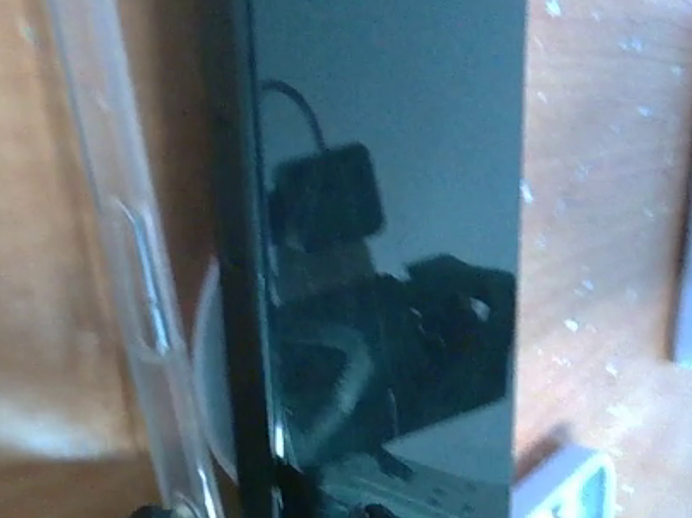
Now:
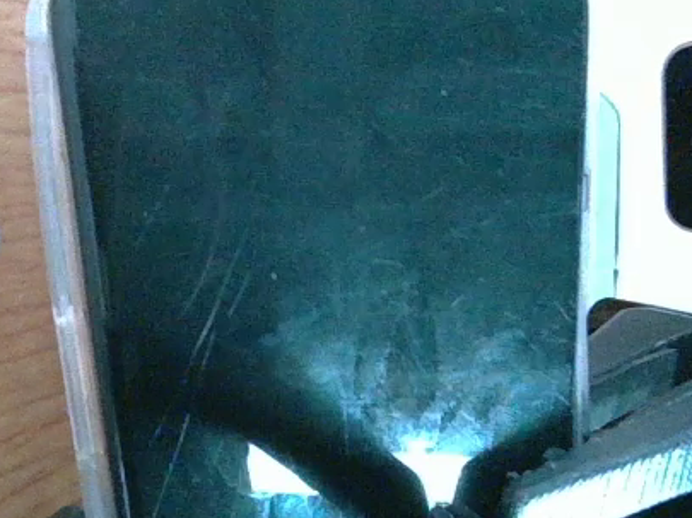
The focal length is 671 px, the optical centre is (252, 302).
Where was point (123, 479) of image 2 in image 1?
moved
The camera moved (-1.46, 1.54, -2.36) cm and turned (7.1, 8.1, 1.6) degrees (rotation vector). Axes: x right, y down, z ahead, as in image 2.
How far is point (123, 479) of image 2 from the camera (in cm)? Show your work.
In image 1: it moved, so can't triangulate
Depth by eye ≈ 8.5 cm
